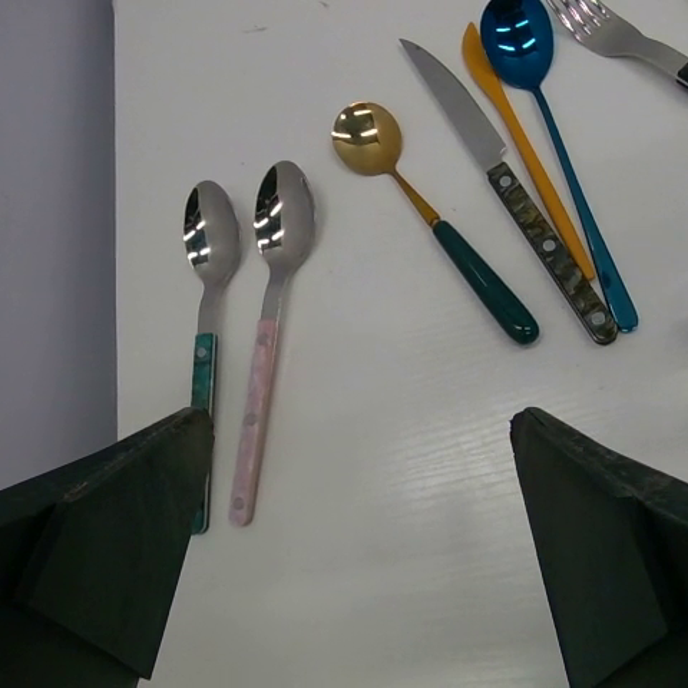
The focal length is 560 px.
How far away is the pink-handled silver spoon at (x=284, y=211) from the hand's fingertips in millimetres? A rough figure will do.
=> The gap is 209 mm.
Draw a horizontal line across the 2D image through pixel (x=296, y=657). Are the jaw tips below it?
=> No.
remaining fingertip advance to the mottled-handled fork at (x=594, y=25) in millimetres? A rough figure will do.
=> The mottled-handled fork at (x=594, y=25) is 266 mm ahead.
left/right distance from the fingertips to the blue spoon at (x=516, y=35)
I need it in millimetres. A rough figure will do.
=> Roughly 84 mm to the right for the blue spoon at (x=516, y=35).
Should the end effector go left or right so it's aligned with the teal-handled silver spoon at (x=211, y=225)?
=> Left.
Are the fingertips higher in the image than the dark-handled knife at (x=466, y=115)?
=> No.
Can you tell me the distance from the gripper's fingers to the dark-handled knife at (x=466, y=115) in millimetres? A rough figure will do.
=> 247 mm from the fingertips.
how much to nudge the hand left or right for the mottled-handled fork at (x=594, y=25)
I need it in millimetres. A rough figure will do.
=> Close to 131 mm to the right.
